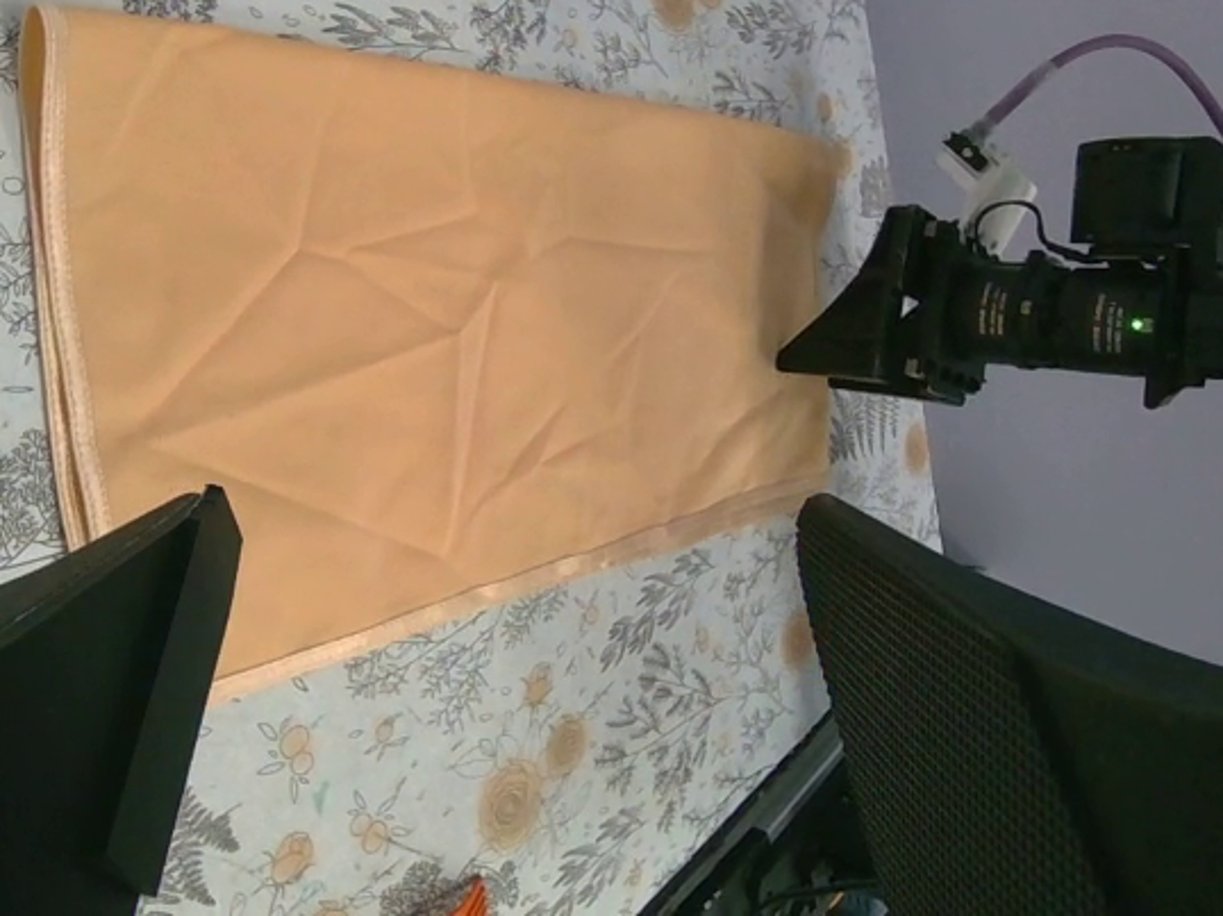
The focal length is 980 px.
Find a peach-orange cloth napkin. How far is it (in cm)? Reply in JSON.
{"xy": [428, 296], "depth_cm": 42.1}
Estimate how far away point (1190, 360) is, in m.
0.464
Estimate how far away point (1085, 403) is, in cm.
77.3
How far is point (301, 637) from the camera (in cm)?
37.5
